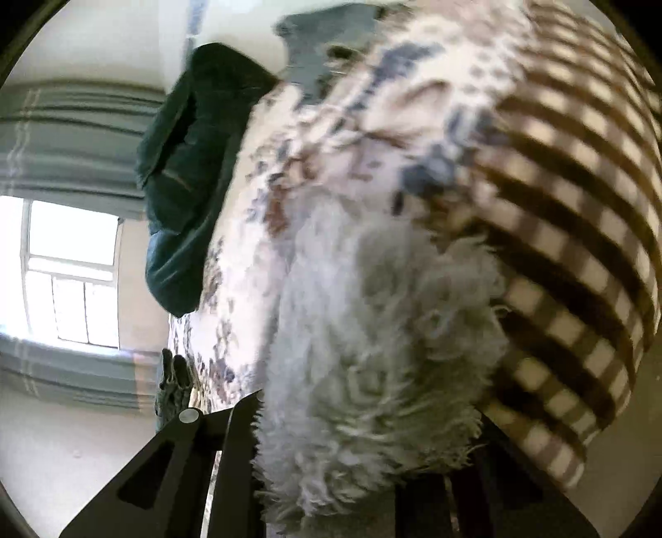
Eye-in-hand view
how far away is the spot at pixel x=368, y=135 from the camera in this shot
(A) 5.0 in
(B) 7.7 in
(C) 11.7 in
(B)

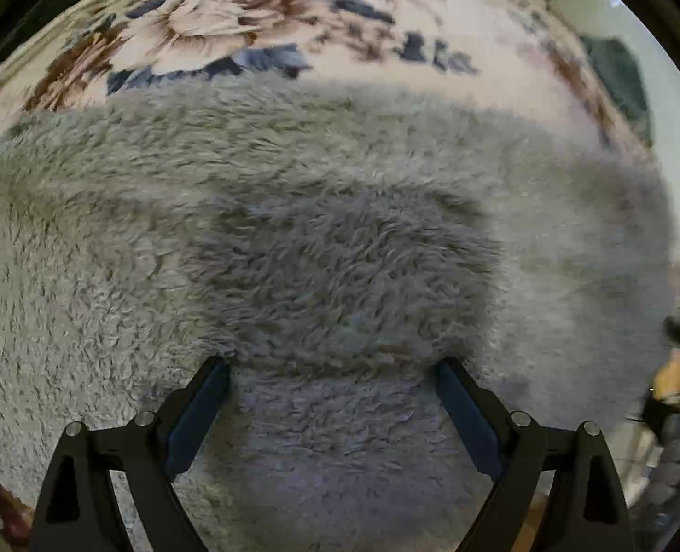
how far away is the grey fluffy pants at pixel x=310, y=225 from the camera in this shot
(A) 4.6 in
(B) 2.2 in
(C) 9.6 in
(A)

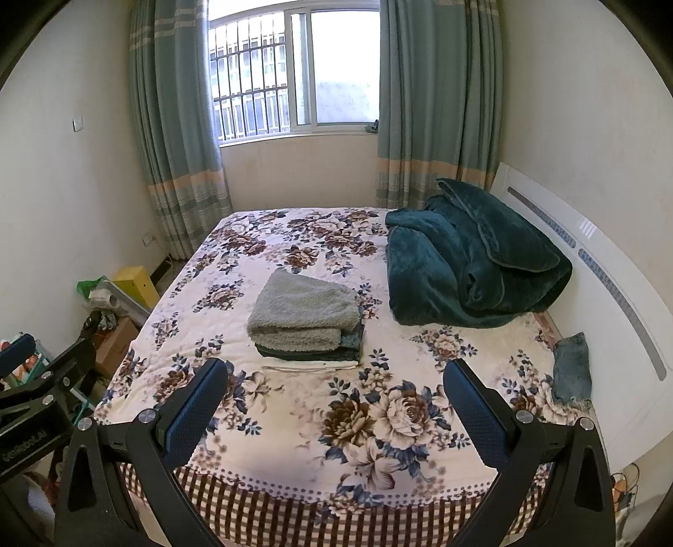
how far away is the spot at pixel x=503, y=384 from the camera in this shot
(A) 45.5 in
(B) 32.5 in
(B)

